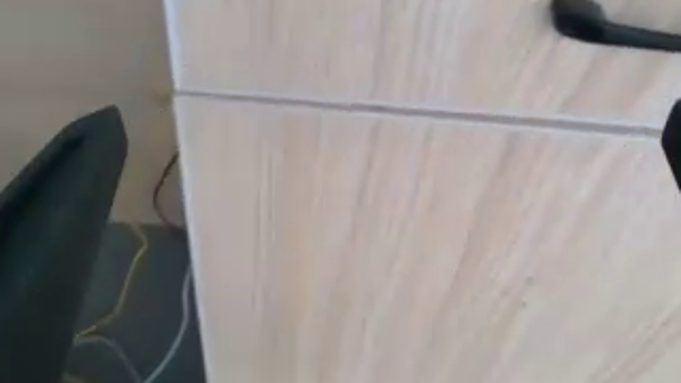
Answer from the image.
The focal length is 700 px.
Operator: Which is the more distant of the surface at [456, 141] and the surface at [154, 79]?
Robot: The surface at [154, 79].
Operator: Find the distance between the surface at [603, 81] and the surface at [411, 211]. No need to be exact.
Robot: 14 cm.
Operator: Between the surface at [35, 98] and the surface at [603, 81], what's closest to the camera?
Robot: The surface at [603, 81].
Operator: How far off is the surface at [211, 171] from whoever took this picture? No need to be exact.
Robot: 40 cm.
